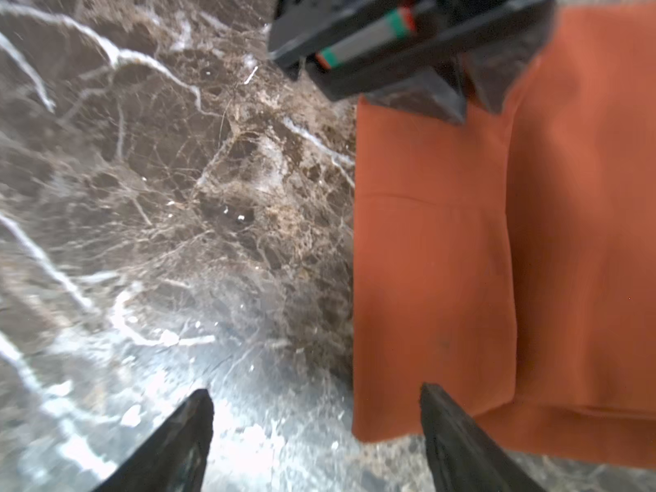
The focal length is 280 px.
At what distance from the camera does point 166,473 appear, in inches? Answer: Roughly 2.6 inches
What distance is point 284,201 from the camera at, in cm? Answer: Roughly 15.3 centimetres
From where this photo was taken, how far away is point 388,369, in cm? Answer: Roughly 12.7 centimetres
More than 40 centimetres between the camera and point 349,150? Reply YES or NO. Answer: NO
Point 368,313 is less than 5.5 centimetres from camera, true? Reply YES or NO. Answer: NO
